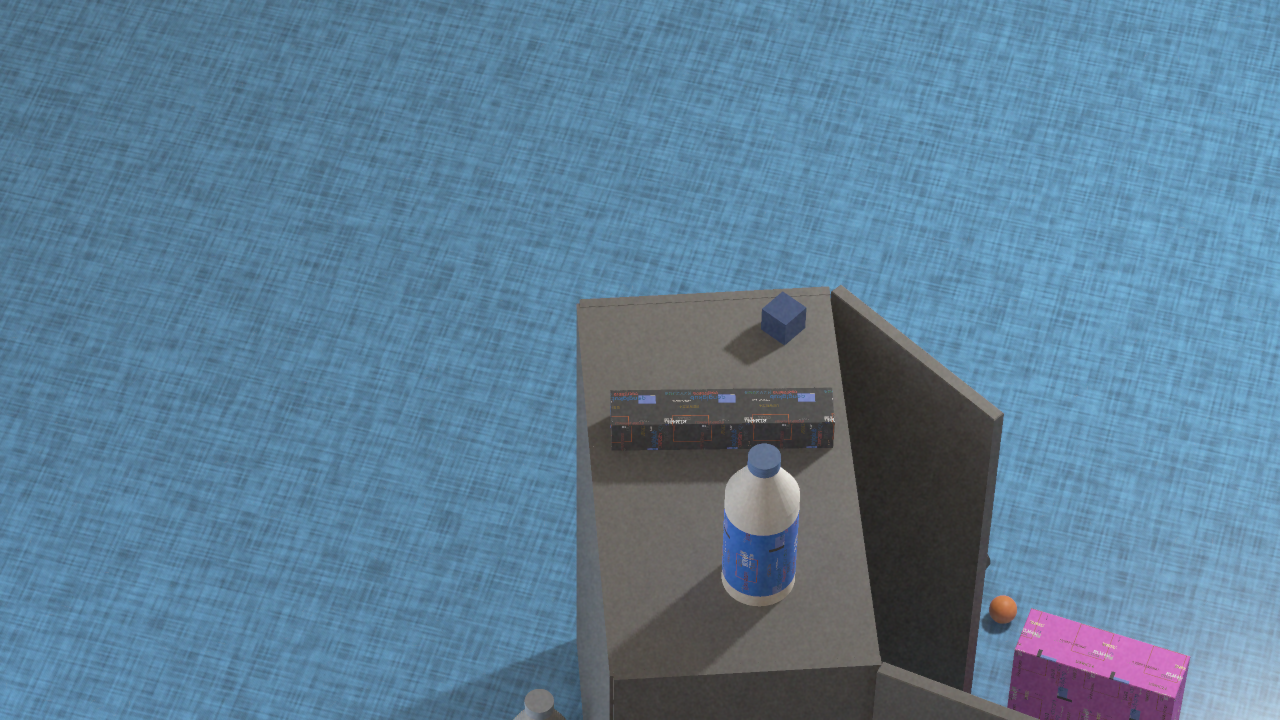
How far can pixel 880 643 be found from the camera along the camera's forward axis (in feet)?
15.31

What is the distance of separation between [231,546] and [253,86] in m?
0.70

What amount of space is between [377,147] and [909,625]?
101.4 centimetres

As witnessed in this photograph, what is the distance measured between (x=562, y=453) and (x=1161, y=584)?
26.90 inches

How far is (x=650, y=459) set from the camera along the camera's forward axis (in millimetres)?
4205

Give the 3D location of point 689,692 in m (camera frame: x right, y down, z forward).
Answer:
(0.046, 0.308, 4.063)

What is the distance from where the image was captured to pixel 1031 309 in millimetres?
5073

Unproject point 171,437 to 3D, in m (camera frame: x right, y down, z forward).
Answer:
(-0.527, 0.087, 4.938)

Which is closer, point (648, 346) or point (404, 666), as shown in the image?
point (648, 346)

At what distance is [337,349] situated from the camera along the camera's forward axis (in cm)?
502.3

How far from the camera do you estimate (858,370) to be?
438.8 cm

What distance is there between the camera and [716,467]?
420.0 cm

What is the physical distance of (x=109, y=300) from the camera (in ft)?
16.62

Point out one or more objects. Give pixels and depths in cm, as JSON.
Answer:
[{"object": "cube", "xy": [783, 318], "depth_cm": 428.0}, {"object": "box", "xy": [721, 418], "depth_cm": 418.8}]

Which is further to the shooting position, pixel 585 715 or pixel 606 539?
pixel 585 715

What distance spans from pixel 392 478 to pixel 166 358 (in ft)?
1.03

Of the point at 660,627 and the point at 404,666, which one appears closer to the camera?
the point at 660,627

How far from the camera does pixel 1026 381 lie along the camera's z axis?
16.415ft
